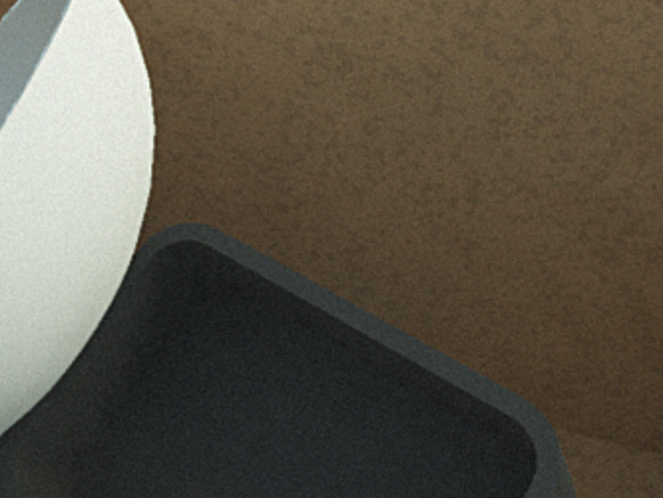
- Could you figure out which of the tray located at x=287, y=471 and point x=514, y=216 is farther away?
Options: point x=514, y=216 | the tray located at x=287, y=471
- point x=514, y=216
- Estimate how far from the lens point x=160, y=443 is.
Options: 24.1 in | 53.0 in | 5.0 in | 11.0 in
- 11.0 in
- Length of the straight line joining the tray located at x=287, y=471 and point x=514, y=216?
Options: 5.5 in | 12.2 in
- 5.5 in
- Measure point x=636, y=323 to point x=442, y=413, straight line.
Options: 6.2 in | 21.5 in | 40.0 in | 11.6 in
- 6.2 in
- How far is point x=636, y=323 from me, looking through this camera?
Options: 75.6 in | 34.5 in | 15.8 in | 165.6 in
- 15.8 in
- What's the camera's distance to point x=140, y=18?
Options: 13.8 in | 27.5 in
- 13.8 in
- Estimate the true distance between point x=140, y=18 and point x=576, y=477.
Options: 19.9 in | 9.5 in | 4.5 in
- 9.5 in
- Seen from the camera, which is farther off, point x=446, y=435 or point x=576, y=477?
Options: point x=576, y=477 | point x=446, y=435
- point x=576, y=477
